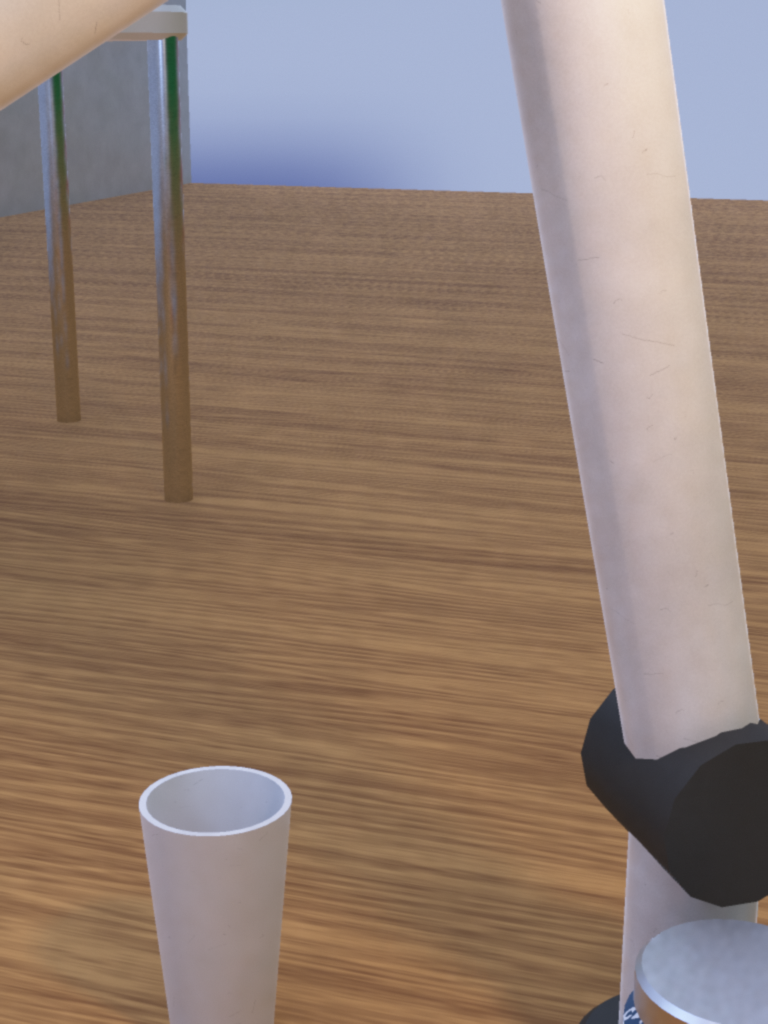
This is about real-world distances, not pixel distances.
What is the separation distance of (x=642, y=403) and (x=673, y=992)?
189 millimetres

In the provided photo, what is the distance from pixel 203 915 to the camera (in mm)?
651

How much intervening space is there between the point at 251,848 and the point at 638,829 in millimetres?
164

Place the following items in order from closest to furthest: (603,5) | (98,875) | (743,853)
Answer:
(603,5), (743,853), (98,875)

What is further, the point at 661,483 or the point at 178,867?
the point at 178,867

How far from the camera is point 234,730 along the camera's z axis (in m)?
1.007

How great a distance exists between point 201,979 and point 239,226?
3.375 meters

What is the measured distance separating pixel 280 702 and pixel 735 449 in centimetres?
83.8

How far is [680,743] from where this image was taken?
567 millimetres

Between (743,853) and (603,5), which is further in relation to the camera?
(743,853)

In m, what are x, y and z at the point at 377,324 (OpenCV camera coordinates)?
(-0.010, -0.301, 2.506)

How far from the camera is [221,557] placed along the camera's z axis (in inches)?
53.16

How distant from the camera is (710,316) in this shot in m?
2.592

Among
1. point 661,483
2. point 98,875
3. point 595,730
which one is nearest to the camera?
point 661,483

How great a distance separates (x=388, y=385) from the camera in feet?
6.720

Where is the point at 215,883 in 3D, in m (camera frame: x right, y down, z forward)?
(-0.070, 0.154, 0.645)

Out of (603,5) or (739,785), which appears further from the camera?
(739,785)

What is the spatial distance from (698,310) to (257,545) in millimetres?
893

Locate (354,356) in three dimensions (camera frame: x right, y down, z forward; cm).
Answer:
(-4.2, -22.4, 224.2)

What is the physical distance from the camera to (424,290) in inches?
112.77

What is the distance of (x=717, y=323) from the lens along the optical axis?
8.285 feet

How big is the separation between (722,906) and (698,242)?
125.25 inches

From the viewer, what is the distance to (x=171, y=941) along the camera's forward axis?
0.664 m
